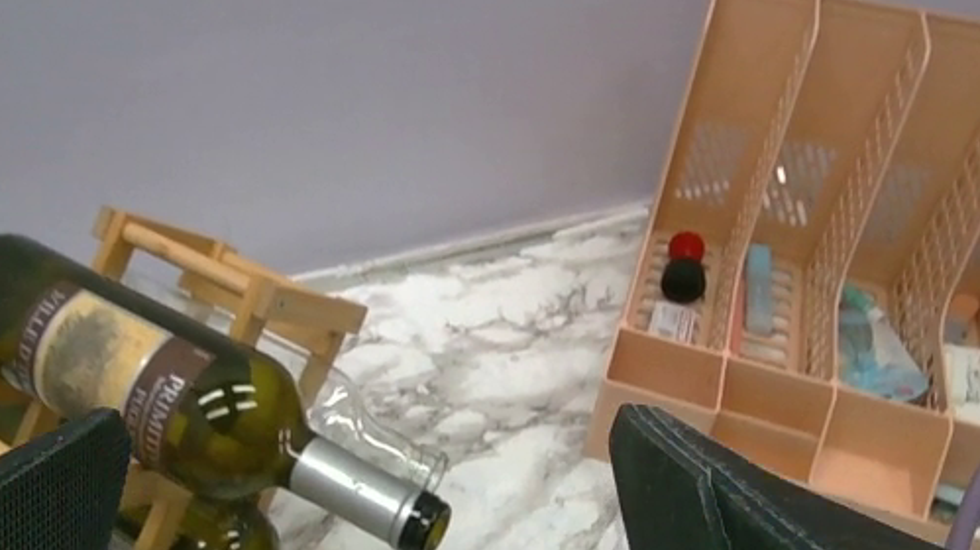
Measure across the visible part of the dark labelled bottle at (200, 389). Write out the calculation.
True span ≈ 6.8 cm
Edge pixels: (157, 469), (228, 338)
Span in pixels = √((228 − 157)² + (469 − 338)²) = 149 px
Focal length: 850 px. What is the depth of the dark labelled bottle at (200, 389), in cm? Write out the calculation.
Distance = focal length × true span / span in pixels = 850 × 6.8 / 149 = 38.8 cm
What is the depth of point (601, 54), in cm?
80.6
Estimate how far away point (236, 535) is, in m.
0.501
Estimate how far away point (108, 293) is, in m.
0.421
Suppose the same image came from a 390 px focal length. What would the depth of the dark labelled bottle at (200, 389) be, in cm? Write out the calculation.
Distance = focal length × true span / span in pixels = 390 × 6.8 / 149 = 17.8 cm
